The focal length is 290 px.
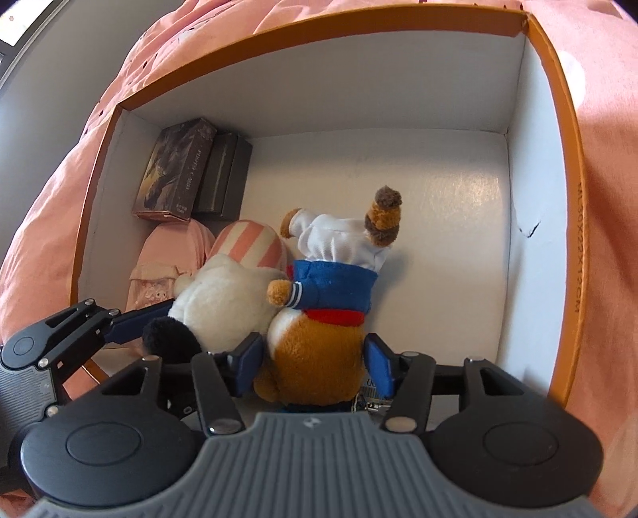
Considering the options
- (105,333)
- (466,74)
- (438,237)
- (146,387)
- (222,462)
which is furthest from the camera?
(438,237)

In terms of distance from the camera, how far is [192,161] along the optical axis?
213mm

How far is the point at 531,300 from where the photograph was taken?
11.7 cm

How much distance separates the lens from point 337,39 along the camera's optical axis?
12.2 centimetres

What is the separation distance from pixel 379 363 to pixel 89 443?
0.317 ft

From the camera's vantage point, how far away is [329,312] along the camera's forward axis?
0.483 ft

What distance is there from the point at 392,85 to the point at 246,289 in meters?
0.149

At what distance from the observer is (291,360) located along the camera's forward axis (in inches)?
5.55

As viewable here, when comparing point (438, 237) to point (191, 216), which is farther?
point (191, 216)

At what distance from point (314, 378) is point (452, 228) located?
0.419 feet

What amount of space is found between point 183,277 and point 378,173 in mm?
157

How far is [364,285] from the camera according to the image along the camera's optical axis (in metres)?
0.152

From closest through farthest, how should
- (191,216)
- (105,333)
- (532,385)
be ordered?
(532,385), (105,333), (191,216)

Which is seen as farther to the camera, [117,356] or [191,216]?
[191,216]

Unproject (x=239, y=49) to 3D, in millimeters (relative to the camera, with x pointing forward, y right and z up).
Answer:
(135, -44, 127)

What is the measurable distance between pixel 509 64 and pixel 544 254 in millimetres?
99

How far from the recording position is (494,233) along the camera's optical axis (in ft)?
0.553

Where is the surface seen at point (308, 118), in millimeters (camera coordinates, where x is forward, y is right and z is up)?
(210, -5, 115)

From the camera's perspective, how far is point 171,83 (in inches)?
6.58

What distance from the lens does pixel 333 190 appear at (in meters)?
0.219

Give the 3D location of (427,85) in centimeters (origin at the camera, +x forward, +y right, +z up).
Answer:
(14.4, 6.7, 10.9)

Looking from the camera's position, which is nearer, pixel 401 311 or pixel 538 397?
pixel 538 397

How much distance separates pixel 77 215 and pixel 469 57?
0.358 meters
